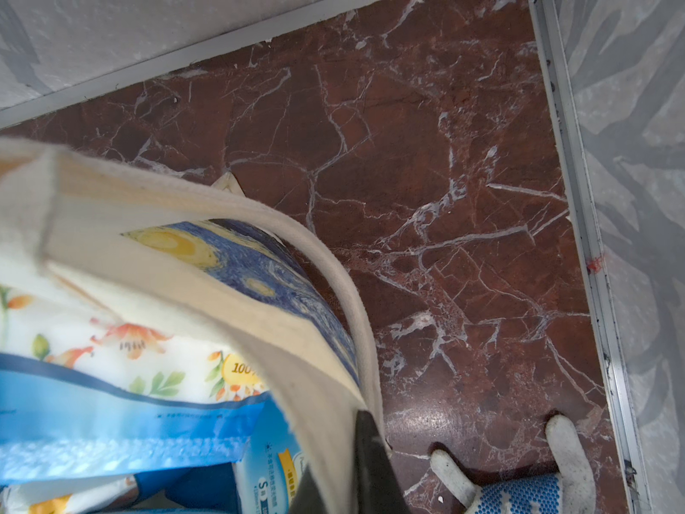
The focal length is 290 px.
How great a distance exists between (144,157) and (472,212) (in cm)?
38.7

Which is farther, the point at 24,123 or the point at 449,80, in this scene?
the point at 24,123

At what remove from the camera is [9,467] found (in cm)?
9.0

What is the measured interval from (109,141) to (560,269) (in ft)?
1.772

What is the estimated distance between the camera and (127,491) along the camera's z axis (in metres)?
0.140

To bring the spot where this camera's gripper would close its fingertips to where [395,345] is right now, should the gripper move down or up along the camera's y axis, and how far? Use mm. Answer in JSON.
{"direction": "down", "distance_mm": 44}

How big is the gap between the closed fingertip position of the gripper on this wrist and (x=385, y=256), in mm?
243

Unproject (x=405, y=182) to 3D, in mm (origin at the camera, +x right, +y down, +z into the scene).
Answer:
(70, -77, 322)

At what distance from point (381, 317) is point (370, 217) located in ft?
0.350

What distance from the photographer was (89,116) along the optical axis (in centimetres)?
35.2

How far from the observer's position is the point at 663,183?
26.9 centimetres

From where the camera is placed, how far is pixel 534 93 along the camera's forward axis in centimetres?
30.5

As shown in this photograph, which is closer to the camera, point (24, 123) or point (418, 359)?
point (418, 359)

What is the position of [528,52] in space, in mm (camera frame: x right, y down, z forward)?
(197, -202, 304)

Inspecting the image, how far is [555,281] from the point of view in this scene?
12.32 inches

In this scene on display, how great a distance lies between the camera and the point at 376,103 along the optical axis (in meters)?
0.321

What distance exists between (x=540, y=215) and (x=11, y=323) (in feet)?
1.276

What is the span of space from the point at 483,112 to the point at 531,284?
0.601 ft

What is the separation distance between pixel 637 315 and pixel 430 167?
0.285 m

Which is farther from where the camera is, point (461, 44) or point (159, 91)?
point (159, 91)

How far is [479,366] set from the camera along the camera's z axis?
325mm

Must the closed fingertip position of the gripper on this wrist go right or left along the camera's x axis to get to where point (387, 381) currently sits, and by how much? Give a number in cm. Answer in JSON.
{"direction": "right", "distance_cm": 5.1}

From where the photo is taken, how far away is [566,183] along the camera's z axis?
0.308 m

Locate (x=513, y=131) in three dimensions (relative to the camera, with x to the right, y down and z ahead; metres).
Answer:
(0.185, -0.126, 0.309)

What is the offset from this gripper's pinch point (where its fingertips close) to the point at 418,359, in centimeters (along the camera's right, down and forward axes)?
(8.6, 5.9, 23.6)
